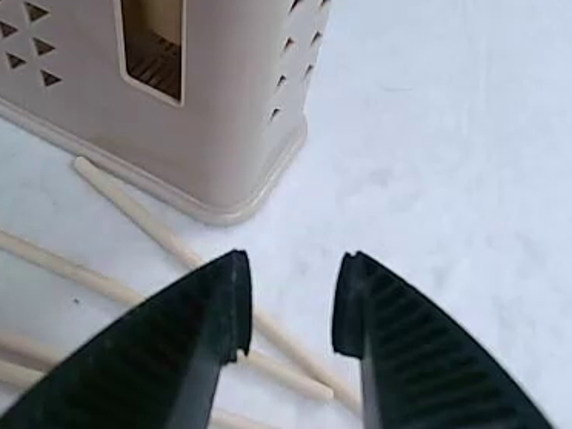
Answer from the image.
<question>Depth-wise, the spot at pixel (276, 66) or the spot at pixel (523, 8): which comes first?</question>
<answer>The spot at pixel (276, 66)</answer>
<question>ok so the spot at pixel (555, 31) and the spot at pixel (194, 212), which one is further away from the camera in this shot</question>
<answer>The spot at pixel (555, 31)</answer>
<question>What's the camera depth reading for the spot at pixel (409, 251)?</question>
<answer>11.2 inches</answer>
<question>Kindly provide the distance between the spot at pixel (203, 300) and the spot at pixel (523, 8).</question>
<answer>13.0 inches</answer>
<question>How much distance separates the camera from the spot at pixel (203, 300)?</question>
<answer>4.8 inches</answer>
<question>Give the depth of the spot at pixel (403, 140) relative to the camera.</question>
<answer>12.6 inches</answer>
